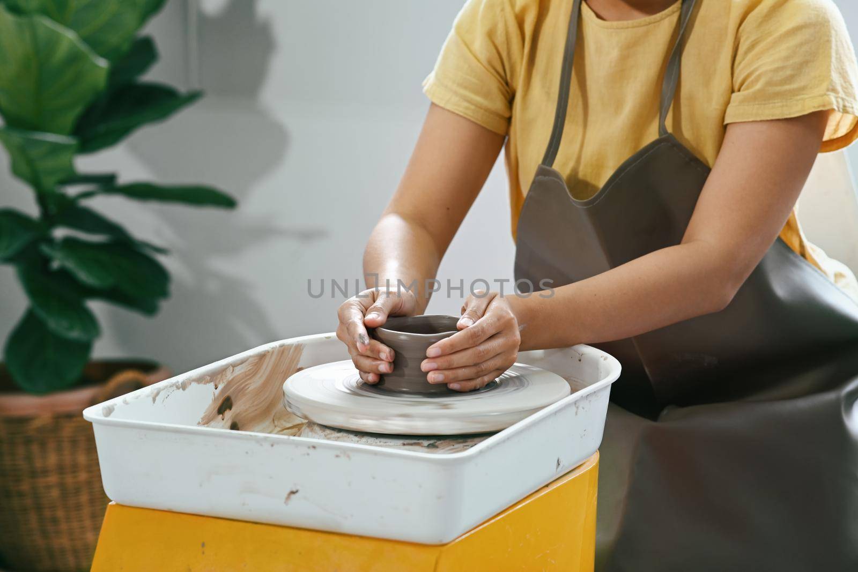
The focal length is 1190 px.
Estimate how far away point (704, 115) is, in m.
1.705
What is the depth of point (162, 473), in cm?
114.8
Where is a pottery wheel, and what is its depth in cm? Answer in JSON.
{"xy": [417, 411], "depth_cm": 128.3}
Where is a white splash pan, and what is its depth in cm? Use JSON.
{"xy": [341, 471], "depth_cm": 108.9}
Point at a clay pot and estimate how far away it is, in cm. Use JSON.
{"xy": [413, 351], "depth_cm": 138.2}
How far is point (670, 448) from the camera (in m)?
1.606
